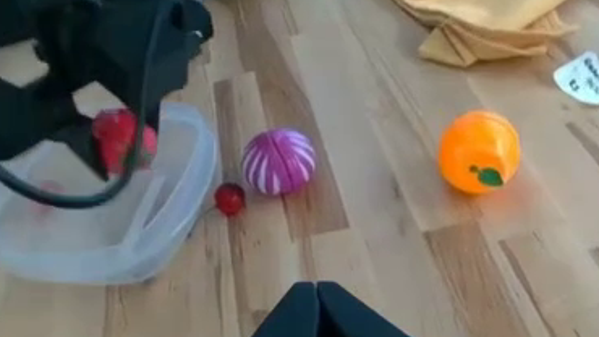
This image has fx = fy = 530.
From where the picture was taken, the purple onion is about 395 mm away.
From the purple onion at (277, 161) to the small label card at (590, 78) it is 269 mm.
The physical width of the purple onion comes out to 56 mm.
